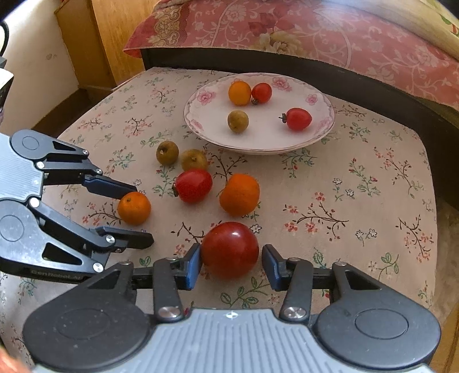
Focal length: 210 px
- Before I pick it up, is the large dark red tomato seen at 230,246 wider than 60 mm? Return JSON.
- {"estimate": false}
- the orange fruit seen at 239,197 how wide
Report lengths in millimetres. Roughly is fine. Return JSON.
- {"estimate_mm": 30}
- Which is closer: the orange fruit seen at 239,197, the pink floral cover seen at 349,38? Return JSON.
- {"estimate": "orange fruit"}
